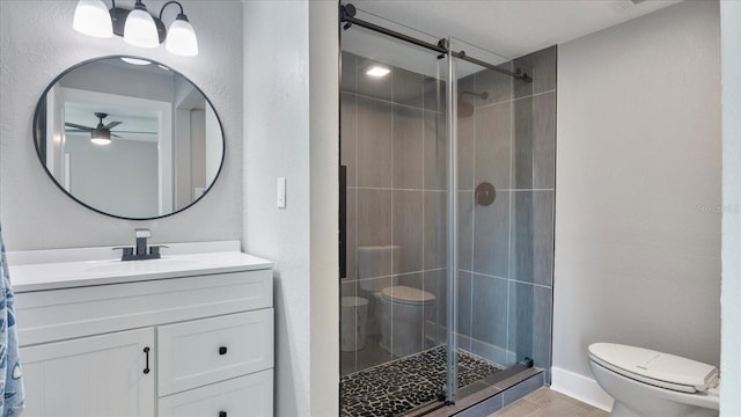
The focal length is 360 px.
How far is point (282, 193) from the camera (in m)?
1.558
